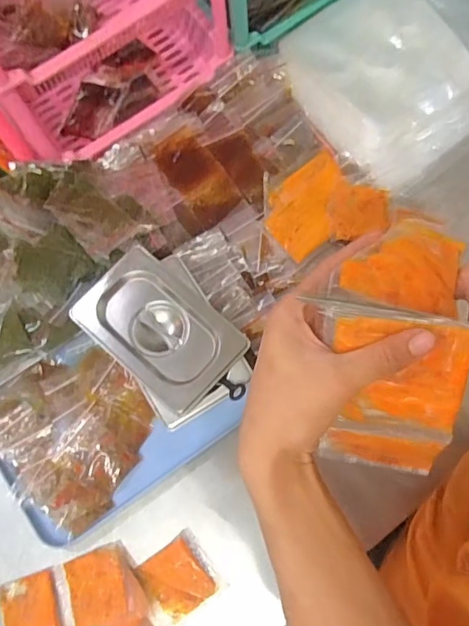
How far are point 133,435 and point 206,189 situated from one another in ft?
1.113

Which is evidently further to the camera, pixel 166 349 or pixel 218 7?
pixel 218 7

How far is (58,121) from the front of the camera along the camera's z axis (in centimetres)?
78.4

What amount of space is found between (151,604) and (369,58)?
0.750 meters

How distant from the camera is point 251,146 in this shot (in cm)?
71.4

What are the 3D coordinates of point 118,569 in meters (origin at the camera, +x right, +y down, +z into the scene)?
(-0.132, 0.295, 0.542)

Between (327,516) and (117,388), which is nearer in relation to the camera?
(327,516)

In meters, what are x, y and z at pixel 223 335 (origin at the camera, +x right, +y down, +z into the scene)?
(-0.011, 0.028, 0.543)

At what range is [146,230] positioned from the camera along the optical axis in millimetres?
641

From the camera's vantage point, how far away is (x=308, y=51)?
734mm

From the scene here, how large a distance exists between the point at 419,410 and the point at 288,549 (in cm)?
11.3

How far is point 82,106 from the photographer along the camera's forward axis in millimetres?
770

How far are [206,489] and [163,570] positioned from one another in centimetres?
10.3

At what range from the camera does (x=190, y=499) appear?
57.7cm

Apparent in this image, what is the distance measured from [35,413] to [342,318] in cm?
45.9

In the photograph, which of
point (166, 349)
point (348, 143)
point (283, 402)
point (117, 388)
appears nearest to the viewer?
point (283, 402)

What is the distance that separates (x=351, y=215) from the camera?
0.643 meters

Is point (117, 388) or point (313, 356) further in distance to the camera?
point (117, 388)

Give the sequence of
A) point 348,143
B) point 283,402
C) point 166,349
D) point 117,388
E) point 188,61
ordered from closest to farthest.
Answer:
point 283,402 → point 166,349 → point 117,388 → point 348,143 → point 188,61

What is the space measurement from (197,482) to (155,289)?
0.234 metres

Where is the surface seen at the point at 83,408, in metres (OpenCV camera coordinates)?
(-0.183, 0.120, 0.611)

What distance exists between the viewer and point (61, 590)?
55.1cm

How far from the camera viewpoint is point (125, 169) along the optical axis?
0.705 m
